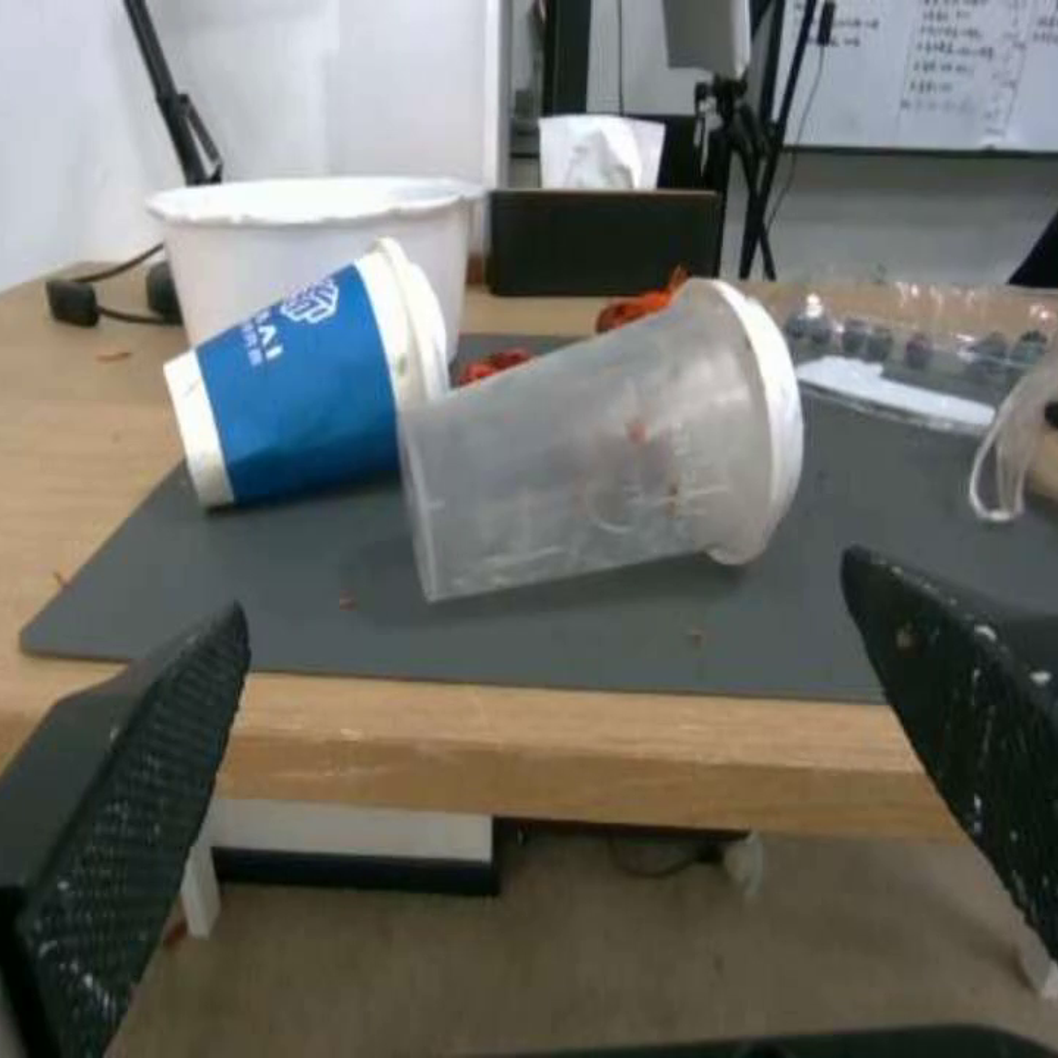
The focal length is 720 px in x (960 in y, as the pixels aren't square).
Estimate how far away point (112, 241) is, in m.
0.840
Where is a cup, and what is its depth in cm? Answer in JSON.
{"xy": [287, 401], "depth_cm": 32.9}
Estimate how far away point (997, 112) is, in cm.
225.7
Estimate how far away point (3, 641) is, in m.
0.272
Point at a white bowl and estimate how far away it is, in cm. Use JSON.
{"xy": [253, 240], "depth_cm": 40.8}
